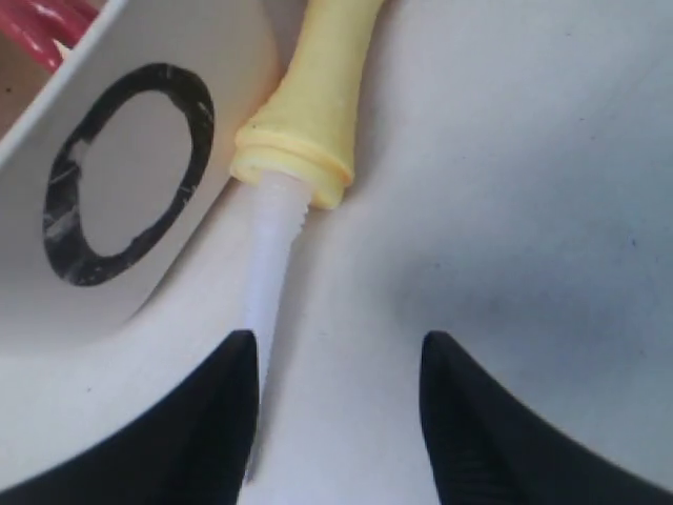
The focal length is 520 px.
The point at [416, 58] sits 0.198 metres from the camera.
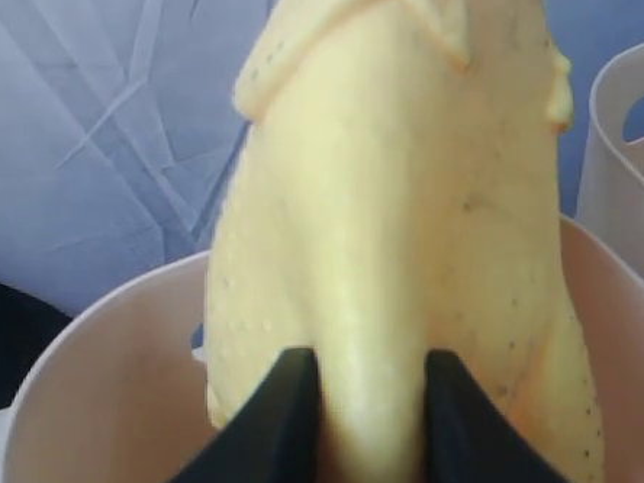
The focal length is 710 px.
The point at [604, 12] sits 0.474 metres from the camera.
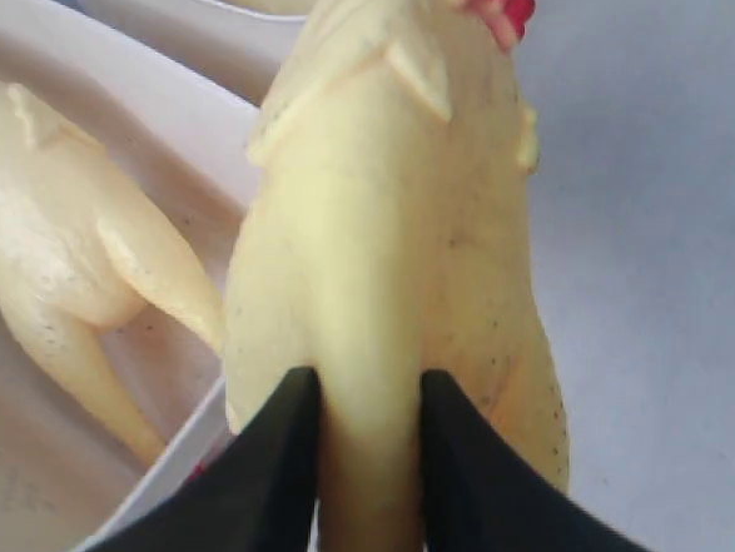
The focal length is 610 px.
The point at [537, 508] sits 0.074 metres from the camera.
